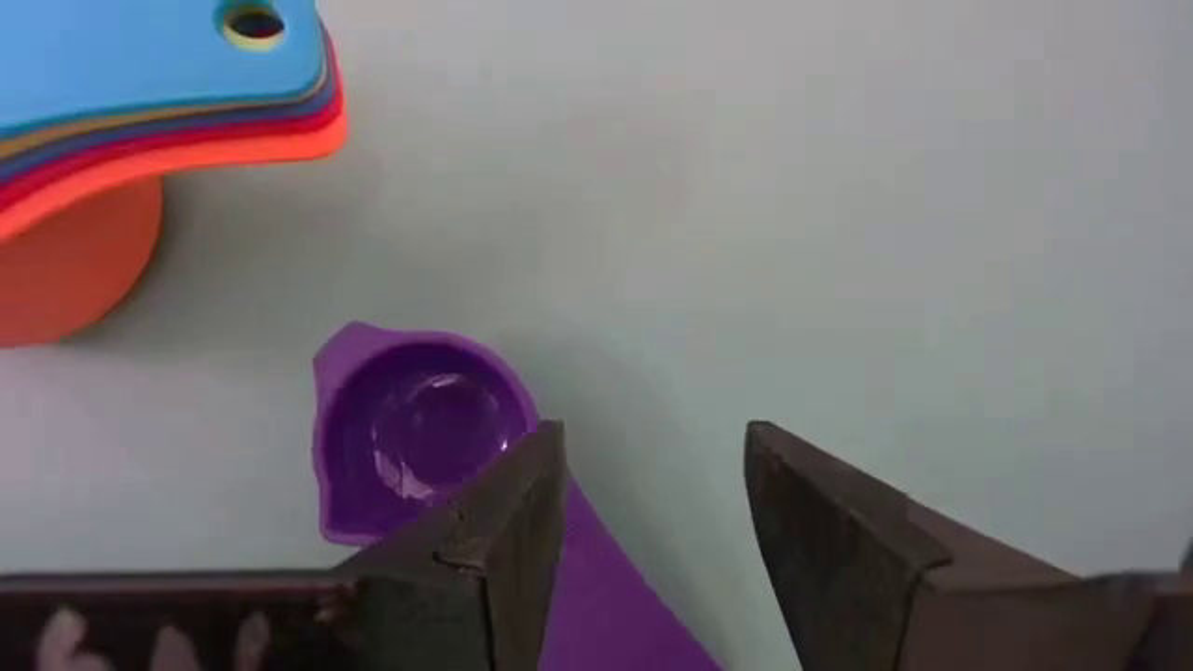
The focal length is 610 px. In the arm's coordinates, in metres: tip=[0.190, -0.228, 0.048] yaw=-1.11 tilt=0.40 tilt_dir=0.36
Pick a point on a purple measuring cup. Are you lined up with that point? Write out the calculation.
Purple measuring cup: pixel (424, 401)
Spot straight below the gripper: (631, 420)
Error right in the image ~ -0.055 m
Error up in the image ~ 0.006 m
Image right, in the arm's axes = (cos(yaw), sin(yaw)) = (cos(-1.11), sin(-1.11)) = (0.445, -0.896)
Image up, in the arm's axes = (-sin(yaw), cos(yaw)) = (0.896, 0.445)
Move = error right * image right + error up * image up = -0.055 * (0.445, -0.896) + 0.006 * (0.896, 0.445) = (-0.019, 0.052) m
New position = tip + move = (0.190, -0.228) + (-0.019, 0.052) = (0.171, -0.176) m
Distance to move = sqrt((-0.019)**2 + 0.052**2) = 0.055 m
Lined up (within 0.02 m)? 0.055 >= 0.02, so no
